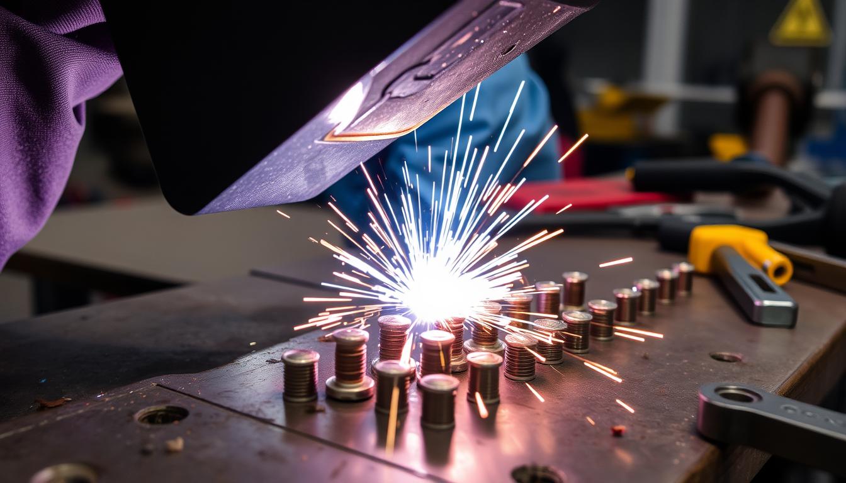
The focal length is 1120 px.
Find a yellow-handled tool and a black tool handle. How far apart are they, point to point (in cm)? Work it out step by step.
Yellow-handled tool: at (742, 246), depth ≈ 99.1 cm
Black tool handle: at (724, 178), depth ≈ 126.2 cm
Gap across the image ≈ 9.4 cm
Depth gap = 126.2 - 99.1 = 27.1 cm
Total distance = sqrt(gap across the image^2 + depth gap^2) = sqrt(9.4^2 + 27.1^2) = 28.7 cm
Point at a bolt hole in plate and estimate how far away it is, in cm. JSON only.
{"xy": [161, 414], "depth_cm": 66.4}
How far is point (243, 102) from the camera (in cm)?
65.2
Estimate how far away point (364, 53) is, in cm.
62.5
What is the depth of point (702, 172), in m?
1.279
